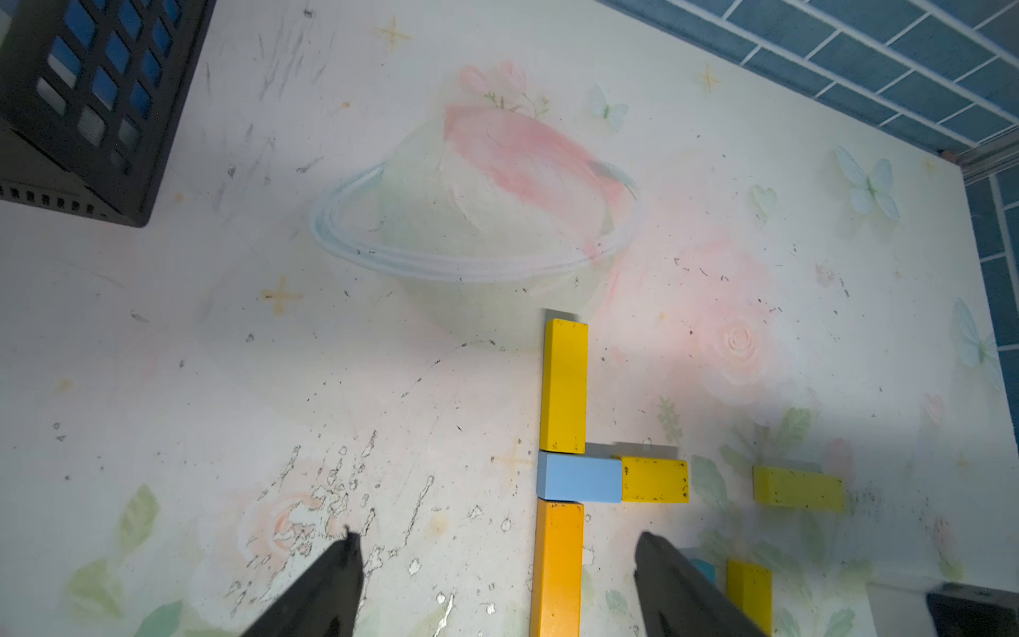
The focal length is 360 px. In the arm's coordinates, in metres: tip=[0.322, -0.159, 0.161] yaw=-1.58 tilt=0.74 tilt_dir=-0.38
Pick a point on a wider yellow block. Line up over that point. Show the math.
Wider yellow block: pixel (656, 481)
Where the gripper would land: (427, 467)
Error right in the image ≈ 0.166 m
Error up in the image ≈ -0.012 m
Image right, in the arm's axes = (cos(yaw), sin(yaw)) = (cos(-1.58), sin(-1.58)) = (-0.009, -1.000)
Image up, in the arm's axes = (-sin(yaw), cos(yaw)) = (1.000, -0.009)
Move = error right × image right + error up × image up = 0.166 × (-0.009, -1.000) + (-0.012) × (1.000, -0.009) = (-0.013, -0.166) m
New position = tip + move = (0.322, -0.159) + (-0.013, -0.166) = (0.309, -0.325) m
Length of the move = √((-0.013)² + (-0.166)²) = 0.167 m
Lined up to begin with (within 0.02 m)? 0.167 ≥ 0.02, so no
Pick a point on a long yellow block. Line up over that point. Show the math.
Long yellow block: pixel (560, 516)
Where the gripper would land: (427, 467)
Error right in the image ≈ 0.087 m
Error up in the image ≈ -0.030 m
Image right, in the arm's axes = (cos(yaw), sin(yaw)) = (cos(-1.58), sin(-1.58)) = (-0.009, -1.000)
Image up, in the arm's axes = (-sin(yaw), cos(yaw)) = (1.000, -0.009)
Move = error right × image right + error up × image up = 0.087 × (-0.009, -1.000) + (-0.030) × (1.000, -0.009) = (-0.031, -0.087) m
New position = tip + move = (0.322, -0.159) + (-0.031, -0.087) = (0.291, -0.246) m
Length of the move = √((-0.031)² + (-0.087)²) = 0.092 m
Lined up to begin with (within 0.02 m)? 0.092 ≥ 0.02, so no
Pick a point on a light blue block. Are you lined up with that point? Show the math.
Light blue block: pixel (575, 479)
Where the gripper would land: (427, 467)
Error right in the image ≈ 0.099 m
Error up in the image ≈ -0.008 m
Image right, in the arm's axes = (cos(yaw), sin(yaw)) = (cos(-1.58), sin(-1.58)) = (-0.009, -1.000)
Image up, in the arm's axes = (-sin(yaw), cos(yaw)) = (1.000, -0.009)
Move = error right × image right + error up × image up = 0.099 × (-0.009, -1.000) + (-0.008) × (1.000, -0.009) = (-0.009, -0.099) m
New position = tip + move = (0.322, -0.159) + (-0.009, -0.099) = (0.313, -0.258) m
Length of the move = √((-0.009)² + (-0.099)²) = 0.099 m
Lined up (within 0.02 m)? 0.099 ≥ 0.02, so no
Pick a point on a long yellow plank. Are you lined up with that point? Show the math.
Long yellow plank: pixel (748, 578)
Where the gripper would land: (427, 467)
Error right in the image ≈ 0.247 m
Error up in the image ≈ -0.083 m
Image right, in the arm's axes = (cos(yaw), sin(yaw)) = (cos(-1.58), sin(-1.58)) = (-0.009, -1.000)
Image up, in the arm's axes = (-sin(yaw), cos(yaw)) = (1.000, -0.009)
Move = error right × image right + error up × image up = 0.247 × (-0.009, -1.000) + (-0.083) × (1.000, -0.009) = (-0.085, -0.246) m
New position = tip + move = (0.322, -0.159) + (-0.085, -0.246) = (0.237, -0.405) m
Length of the move = √((-0.085)² + (-0.246)²) = 0.260 m
Lined up (within 0.02 m)? 0.260 ≥ 0.02, so no
